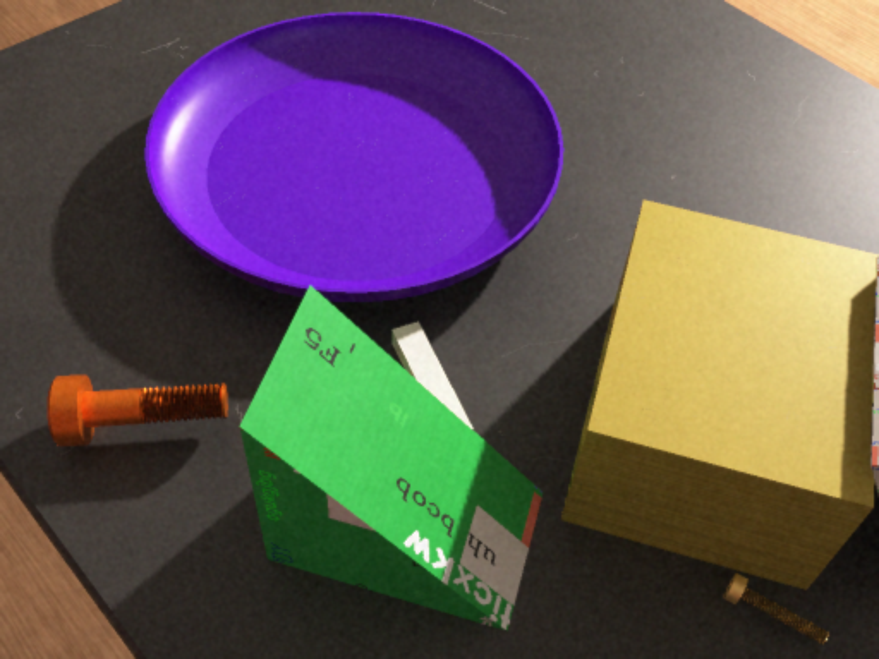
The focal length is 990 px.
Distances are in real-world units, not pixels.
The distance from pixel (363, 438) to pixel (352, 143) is 0.24 m.
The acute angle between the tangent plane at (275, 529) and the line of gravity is 0 degrees.
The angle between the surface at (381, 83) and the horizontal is 1 degree.
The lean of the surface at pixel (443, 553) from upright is 45 degrees.
